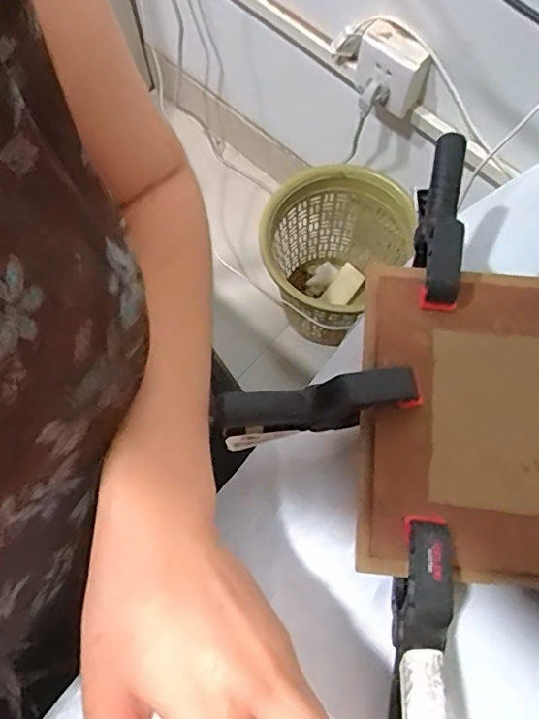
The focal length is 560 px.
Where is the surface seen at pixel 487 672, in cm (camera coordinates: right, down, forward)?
(11.6, 16.7, 29.7)

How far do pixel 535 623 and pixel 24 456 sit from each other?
27.2 cm

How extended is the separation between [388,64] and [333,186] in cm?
24.7

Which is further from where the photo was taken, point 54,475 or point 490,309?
point 490,309

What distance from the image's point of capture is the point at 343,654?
30.6 centimetres

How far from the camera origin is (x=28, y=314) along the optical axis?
0.20 metres

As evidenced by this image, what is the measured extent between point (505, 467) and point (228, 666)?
17.3cm

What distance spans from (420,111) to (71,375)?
0.74m

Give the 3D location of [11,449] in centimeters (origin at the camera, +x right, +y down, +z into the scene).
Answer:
(-9.8, 3.4, 21.1)

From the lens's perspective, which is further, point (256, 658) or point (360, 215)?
point (360, 215)

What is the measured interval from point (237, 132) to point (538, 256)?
0.96m

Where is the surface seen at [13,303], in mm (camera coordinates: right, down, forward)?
(-89, -19, 193)

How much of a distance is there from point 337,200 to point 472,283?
2.323 ft

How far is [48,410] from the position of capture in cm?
21.5

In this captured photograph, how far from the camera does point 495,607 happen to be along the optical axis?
304 mm

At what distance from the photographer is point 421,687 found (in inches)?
9.66

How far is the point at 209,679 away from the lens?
0.20m

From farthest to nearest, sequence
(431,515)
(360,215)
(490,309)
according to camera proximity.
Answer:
(360,215) → (490,309) → (431,515)

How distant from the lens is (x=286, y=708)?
8.03 inches

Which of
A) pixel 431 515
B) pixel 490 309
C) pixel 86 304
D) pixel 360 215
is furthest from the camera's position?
pixel 360 215

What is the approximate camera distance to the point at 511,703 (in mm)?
290

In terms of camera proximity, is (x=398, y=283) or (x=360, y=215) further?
(x=360, y=215)

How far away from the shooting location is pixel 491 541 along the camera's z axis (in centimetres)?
28.3
